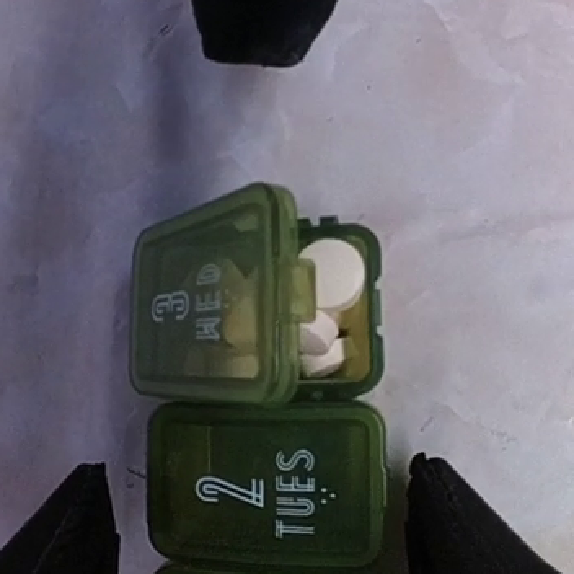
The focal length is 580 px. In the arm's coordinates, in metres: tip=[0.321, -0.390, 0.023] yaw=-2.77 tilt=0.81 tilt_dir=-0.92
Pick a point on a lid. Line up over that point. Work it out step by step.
Lid: pixel (253, 485)
Where the gripper would land: (260, 490)
Offset right in the image ≈ 0.002 m
Offset up in the image ≈ 0.003 m
Image right, in the arm's axes = (cos(yaw), sin(yaw)) = (cos(-2.77), sin(-2.77)) = (-0.932, -0.363)
Image up, in the arm's axes = (-sin(yaw), cos(yaw)) = (0.363, -0.932)
Move = offset right × image right + offset up × image up = 0.002 × (-0.932, -0.363) + 0.003 × (0.363, -0.932) = (-0.001, -0.004) m
New position = tip + move = (0.321, -0.390) + (-0.001, -0.004) = (0.320, -0.394) m
Distance to move = √((-0.001)² + (-0.004)²) = 0.004 m
Lined up before the move (within 0.02 m)? 0.004 < 0.02, so yes
